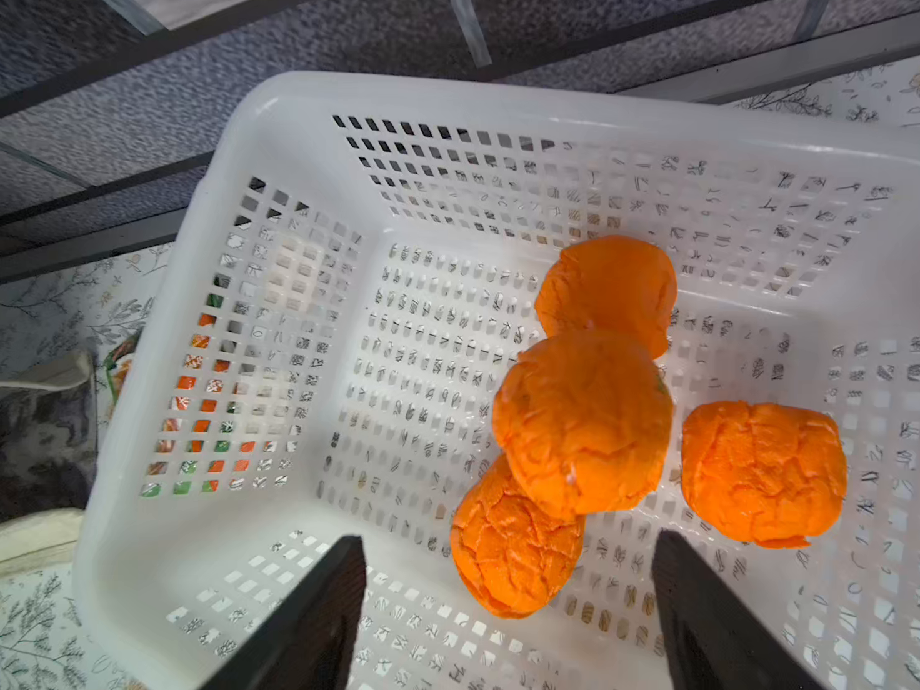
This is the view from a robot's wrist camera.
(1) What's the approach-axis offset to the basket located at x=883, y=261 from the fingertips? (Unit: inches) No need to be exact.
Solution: 4 inches
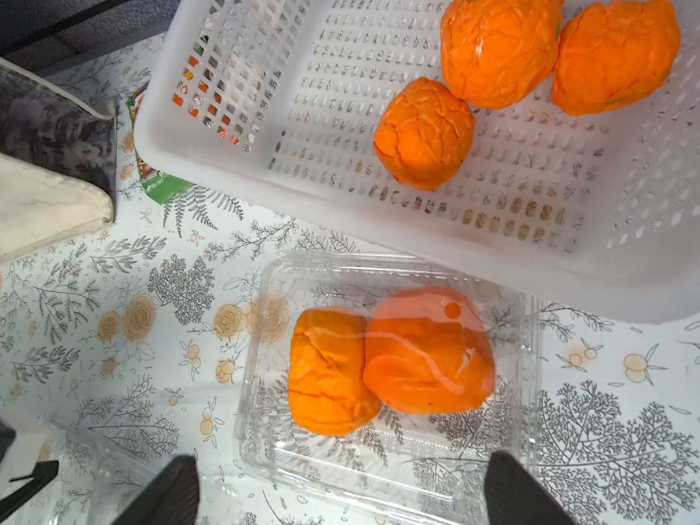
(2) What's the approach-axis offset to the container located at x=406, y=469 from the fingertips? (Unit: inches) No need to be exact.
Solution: 4 inches
